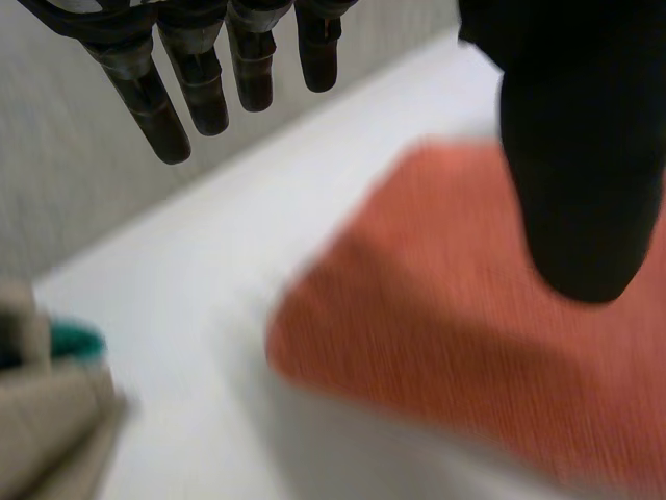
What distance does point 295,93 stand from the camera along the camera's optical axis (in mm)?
712

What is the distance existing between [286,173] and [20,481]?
1.302 ft

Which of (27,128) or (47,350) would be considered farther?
(27,128)

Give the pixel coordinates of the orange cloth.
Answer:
(468, 302)

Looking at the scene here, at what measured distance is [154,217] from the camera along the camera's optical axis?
608 mm

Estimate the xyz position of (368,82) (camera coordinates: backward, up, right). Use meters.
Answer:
(-0.781, 0.327, 0.067)

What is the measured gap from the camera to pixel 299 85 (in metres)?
0.711

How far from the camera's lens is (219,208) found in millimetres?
516

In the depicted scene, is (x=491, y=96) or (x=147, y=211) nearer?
(x=491, y=96)

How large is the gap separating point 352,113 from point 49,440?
1.864 ft

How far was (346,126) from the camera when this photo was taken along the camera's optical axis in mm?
595

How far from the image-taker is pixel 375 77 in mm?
790

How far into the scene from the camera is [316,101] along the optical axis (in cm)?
73.8

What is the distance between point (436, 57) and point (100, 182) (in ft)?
1.947

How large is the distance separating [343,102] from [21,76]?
18.46 inches

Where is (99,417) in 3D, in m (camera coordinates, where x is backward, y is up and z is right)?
(-0.247, -0.100, -0.143)

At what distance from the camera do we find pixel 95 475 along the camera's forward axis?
229 mm

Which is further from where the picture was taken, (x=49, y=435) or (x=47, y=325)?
(x=47, y=325)
